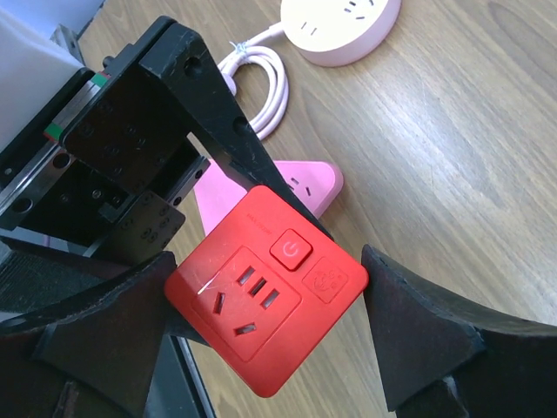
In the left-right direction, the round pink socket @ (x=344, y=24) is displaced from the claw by 58mm right.
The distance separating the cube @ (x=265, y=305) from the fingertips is 26mm.
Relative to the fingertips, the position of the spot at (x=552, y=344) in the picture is lower.
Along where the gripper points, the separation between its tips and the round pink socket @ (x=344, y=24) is 210mm.
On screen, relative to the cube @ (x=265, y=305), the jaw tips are higher.
